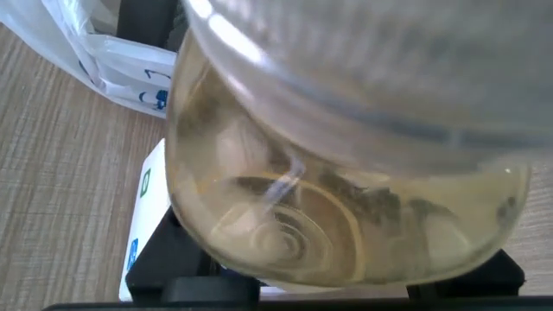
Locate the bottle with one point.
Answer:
(346, 173)

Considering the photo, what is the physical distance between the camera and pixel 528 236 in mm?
228

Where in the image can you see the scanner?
(147,250)
